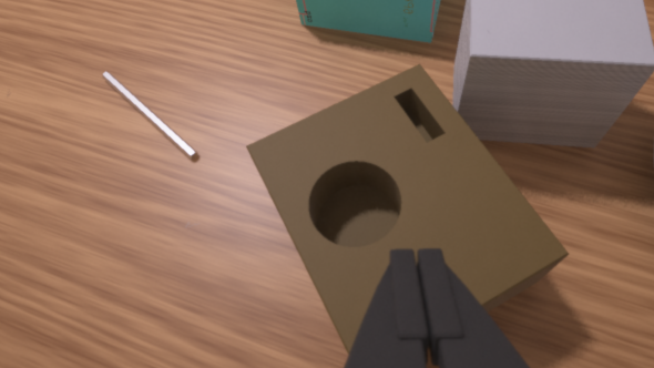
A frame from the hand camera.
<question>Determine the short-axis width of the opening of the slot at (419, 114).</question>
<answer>0.7 cm</answer>
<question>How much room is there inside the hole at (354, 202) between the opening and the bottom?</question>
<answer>1.9 cm</answer>
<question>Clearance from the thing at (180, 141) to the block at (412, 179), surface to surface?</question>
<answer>3.4 cm</answer>
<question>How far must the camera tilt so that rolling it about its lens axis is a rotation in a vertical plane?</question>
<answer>64°</answer>
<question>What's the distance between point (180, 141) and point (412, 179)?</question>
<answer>10.4 cm</answer>
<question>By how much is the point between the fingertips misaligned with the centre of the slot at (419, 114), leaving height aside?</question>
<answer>6.0 cm</answer>
